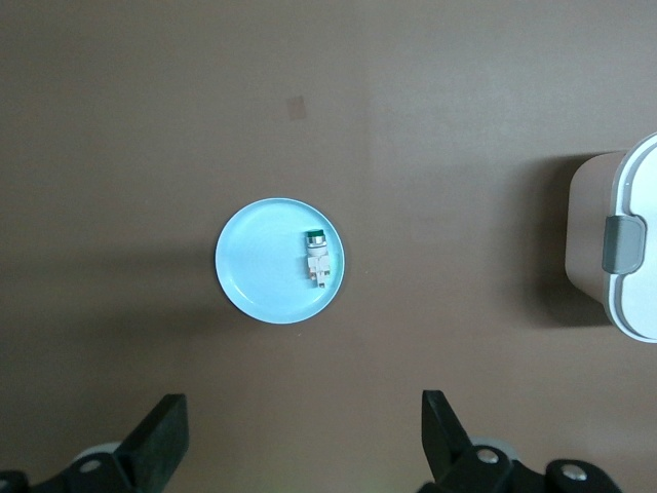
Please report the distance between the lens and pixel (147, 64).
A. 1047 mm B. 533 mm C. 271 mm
B

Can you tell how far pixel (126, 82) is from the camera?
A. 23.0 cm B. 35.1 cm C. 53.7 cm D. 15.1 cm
C

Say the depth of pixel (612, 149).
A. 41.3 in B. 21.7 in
B

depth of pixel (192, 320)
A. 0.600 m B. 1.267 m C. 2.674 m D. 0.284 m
A

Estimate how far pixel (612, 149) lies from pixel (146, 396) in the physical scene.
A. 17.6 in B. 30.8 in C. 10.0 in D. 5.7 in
B

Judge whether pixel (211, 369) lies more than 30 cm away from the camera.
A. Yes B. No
A

